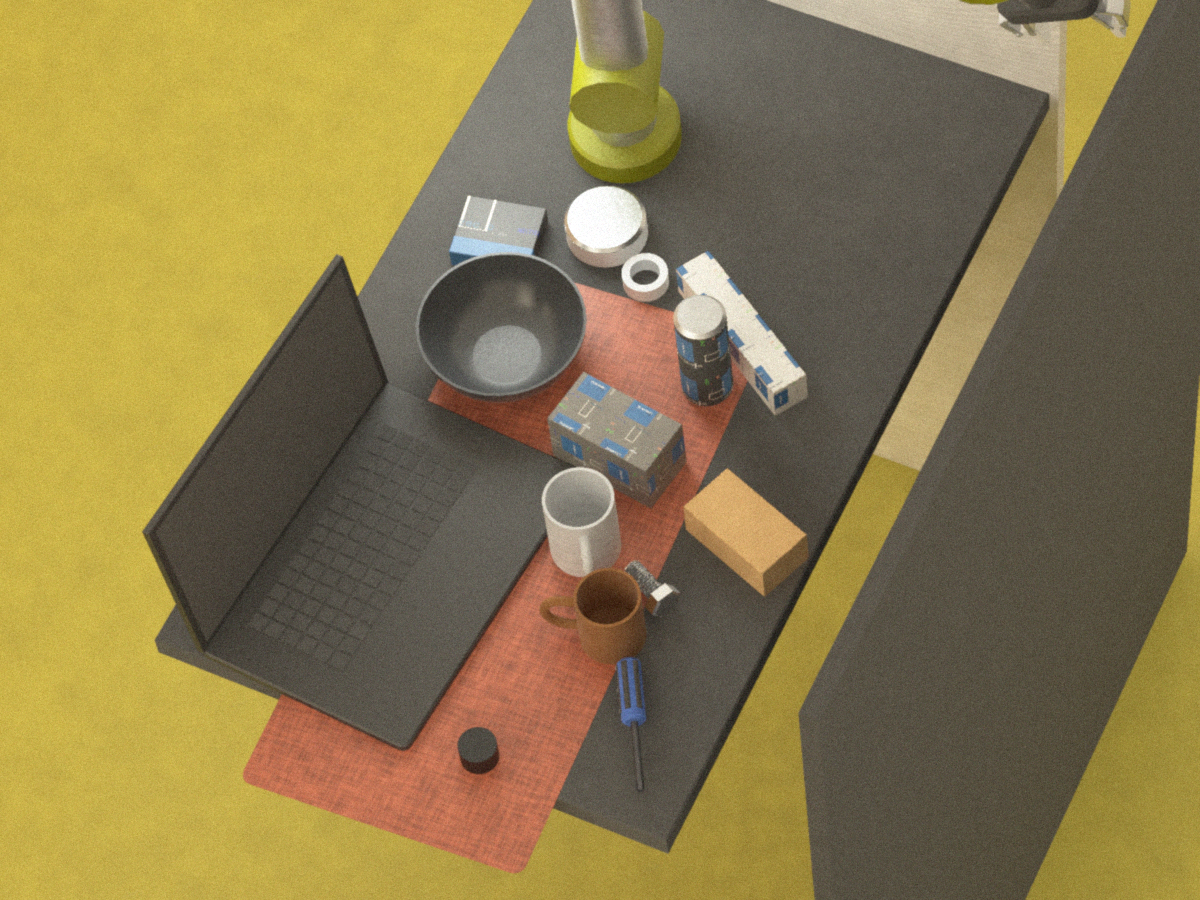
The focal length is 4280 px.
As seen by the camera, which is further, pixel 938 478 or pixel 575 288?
pixel 575 288

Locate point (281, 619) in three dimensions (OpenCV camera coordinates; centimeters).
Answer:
(-31.6, 16.8, 424.2)

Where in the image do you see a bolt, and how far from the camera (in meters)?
(653, 590), 4.213 meters

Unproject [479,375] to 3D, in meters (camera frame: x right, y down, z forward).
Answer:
(-0.123, -0.076, 4.384)

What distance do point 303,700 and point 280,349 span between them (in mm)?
346

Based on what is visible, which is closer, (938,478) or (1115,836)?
(938,478)

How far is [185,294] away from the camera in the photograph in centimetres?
553.6

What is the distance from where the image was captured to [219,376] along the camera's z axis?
5.466 m

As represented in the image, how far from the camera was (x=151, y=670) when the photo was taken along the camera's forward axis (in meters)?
5.248

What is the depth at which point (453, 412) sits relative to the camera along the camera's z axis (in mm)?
4355

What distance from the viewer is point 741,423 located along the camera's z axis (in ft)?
14.221

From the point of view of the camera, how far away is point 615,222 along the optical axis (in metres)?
4.434

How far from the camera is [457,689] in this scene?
4200mm

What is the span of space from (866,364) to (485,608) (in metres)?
0.473

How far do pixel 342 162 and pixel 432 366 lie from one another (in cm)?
134.4

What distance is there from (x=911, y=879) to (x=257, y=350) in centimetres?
149.5

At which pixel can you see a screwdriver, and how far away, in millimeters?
(632,707), 4146 millimeters

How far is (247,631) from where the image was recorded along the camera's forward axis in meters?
4.239

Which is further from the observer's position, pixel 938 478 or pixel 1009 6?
pixel 1009 6
